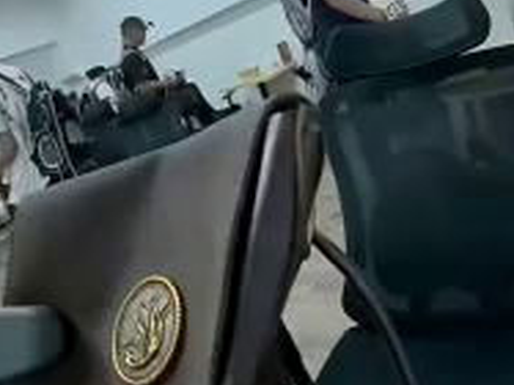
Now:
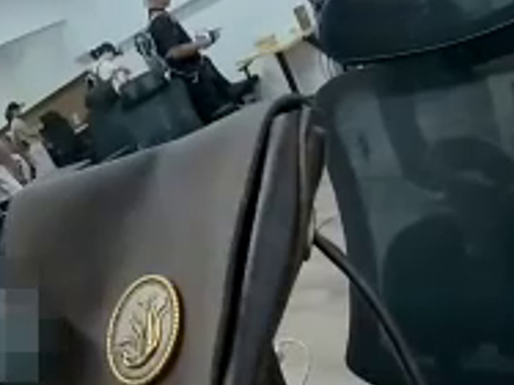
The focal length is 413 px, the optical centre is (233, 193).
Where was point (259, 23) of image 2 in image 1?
[242, 56]
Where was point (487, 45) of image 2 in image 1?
[441, 68]
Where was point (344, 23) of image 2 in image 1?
[331, 50]
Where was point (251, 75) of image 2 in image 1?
[233, 104]
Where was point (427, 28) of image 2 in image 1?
[395, 55]
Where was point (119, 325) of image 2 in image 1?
moved
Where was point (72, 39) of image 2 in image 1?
[61, 61]
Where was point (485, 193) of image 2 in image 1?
[441, 170]
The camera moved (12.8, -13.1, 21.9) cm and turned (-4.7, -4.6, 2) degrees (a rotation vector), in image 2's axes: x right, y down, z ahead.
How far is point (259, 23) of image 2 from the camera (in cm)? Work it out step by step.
Same point in image 1: (242, 56)
Lens distortion: too large to triangulate
Estimated depth ≈ 360.1 cm
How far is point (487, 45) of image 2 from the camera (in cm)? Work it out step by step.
Same point in image 1: (441, 68)
Lens distortion: too large to triangulate
Estimated depth ≈ 56.3 cm
